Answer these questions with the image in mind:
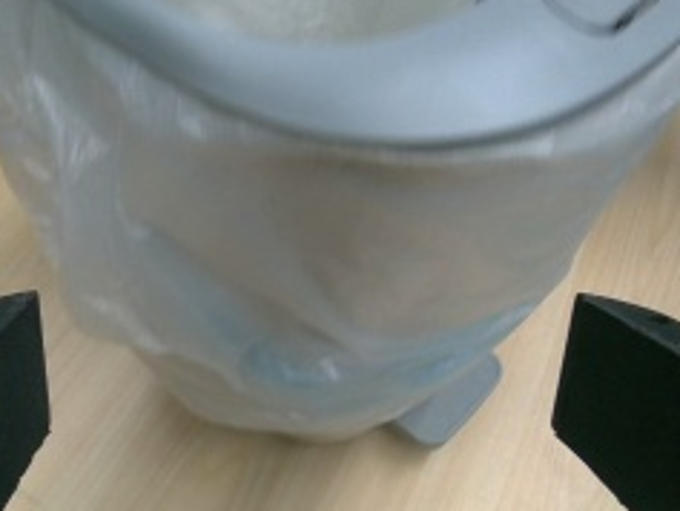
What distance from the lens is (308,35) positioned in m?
0.290

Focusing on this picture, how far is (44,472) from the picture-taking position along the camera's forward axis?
315mm

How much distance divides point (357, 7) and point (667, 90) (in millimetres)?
153

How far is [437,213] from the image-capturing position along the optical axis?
0.158 metres

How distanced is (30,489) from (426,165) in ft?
0.940

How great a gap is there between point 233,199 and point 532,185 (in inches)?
2.87

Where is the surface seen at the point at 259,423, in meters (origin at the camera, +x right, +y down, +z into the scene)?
(-0.035, 0.072, 0.264)

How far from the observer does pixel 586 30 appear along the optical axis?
158 millimetres

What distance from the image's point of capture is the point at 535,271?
21.5cm

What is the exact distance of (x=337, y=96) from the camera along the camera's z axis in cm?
14.1

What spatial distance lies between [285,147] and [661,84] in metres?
0.094

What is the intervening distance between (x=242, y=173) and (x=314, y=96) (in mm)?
27

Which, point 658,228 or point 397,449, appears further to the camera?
point 658,228

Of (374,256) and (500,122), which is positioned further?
(374,256)

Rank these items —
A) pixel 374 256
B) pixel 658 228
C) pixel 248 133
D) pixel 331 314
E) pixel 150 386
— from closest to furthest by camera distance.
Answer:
1. pixel 248 133
2. pixel 374 256
3. pixel 331 314
4. pixel 150 386
5. pixel 658 228

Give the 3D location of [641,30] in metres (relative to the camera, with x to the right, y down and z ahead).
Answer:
(0.070, -0.053, 0.162)

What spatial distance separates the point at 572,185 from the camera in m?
0.166

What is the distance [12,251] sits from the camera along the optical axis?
1.302ft

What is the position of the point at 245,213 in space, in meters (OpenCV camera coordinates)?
(-0.026, -0.011, 0.165)

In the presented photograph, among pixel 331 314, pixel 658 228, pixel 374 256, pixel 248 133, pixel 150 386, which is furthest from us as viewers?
pixel 658 228

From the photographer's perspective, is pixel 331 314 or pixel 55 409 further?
pixel 55 409

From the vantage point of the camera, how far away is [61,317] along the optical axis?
14.62 inches

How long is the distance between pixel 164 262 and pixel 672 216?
0.392 m
